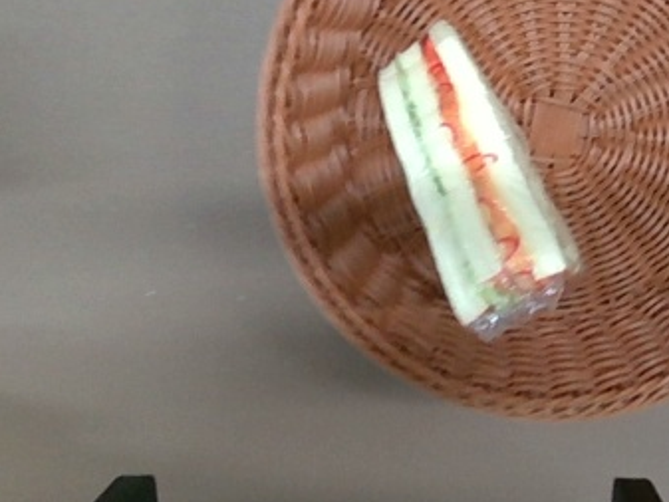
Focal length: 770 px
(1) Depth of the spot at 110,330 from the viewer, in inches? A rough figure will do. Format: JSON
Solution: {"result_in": 19}
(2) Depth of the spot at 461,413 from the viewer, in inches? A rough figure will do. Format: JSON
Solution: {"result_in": 18}
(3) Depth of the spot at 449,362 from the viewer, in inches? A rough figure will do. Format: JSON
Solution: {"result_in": 16}
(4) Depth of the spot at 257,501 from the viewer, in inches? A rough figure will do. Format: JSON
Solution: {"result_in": 19}
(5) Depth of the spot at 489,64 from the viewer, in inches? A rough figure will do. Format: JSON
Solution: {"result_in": 15}
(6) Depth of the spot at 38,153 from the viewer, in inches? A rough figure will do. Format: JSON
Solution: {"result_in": 18}
